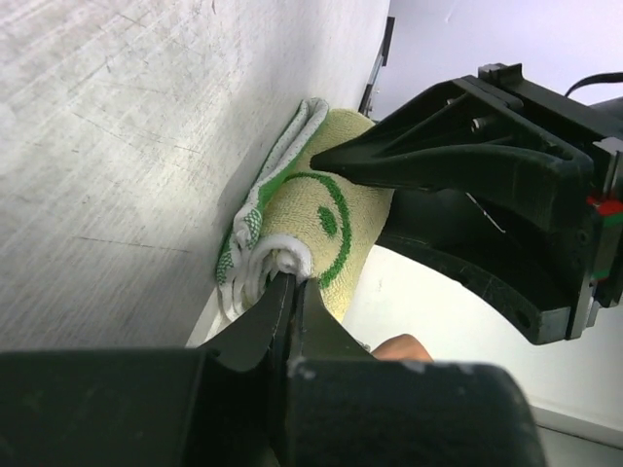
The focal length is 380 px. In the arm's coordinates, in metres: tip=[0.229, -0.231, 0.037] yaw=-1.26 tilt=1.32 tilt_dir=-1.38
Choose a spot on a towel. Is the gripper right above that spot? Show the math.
Towel: at (306, 224)
Spot straight below the gripper: (296, 281)
Gap right in the picture: about 0.017 m
Gap up in the picture: about 0.014 m
Picture right, in the arm's axes = (cos(yaw), sin(yaw)) = (cos(-1.26), sin(-1.26)) = (0.306, -0.952)
Picture up, in the arm's axes = (-sin(yaw), cos(yaw)) = (0.952, 0.306)
Move = gap right * picture right + gap up * picture up = 0.017 * (0.306, -0.952) + 0.014 * (0.952, 0.306) = (0.019, -0.012) m
Target = tip + move = (0.229, -0.231) + (0.019, -0.012) = (0.248, -0.243) m
Distance to move = sqrt(0.019^2 + (-0.012)^2) = 0.022 m
Lined up (within 0.02 m)? 0.022 >= 0.02, so no
